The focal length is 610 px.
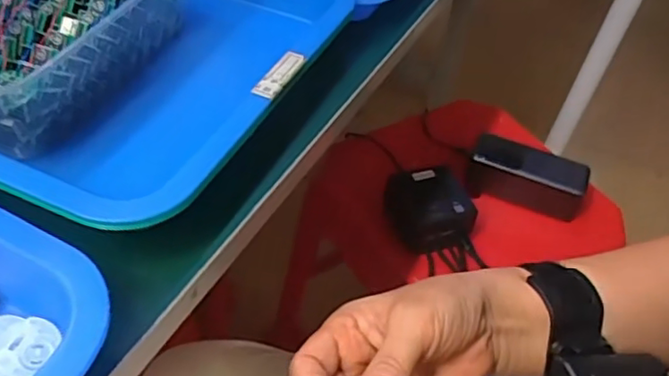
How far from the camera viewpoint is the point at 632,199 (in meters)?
1.53

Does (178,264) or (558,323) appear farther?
(558,323)

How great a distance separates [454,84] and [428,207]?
935 mm

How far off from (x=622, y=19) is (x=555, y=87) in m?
0.71

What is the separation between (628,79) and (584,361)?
1.27 metres

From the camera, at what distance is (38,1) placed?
0.34 meters

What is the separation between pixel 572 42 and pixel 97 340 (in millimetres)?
1454

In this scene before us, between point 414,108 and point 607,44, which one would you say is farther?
point 414,108

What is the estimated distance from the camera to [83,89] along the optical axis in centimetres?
34.6

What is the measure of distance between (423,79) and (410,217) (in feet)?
2.81

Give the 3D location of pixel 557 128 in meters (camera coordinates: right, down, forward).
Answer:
(0.393, -0.105, 1.069)

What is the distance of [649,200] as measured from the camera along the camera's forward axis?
1492 mm

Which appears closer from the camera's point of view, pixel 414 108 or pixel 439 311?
pixel 439 311

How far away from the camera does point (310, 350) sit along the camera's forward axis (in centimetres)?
30.4

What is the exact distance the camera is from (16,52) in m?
0.31

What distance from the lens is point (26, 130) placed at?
311 mm

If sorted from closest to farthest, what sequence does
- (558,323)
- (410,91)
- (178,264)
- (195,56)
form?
(178,264) → (558,323) → (195,56) → (410,91)

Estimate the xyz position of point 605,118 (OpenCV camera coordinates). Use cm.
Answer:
(65.0, -16.7, 146.0)

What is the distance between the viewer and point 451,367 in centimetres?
32.7

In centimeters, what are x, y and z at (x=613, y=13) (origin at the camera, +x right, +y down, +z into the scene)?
(40.5, -25.3, 88.4)

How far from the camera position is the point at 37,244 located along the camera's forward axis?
0.849 feet

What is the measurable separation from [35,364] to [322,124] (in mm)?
219

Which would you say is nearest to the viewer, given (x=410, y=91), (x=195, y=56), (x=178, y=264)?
(x=178, y=264)
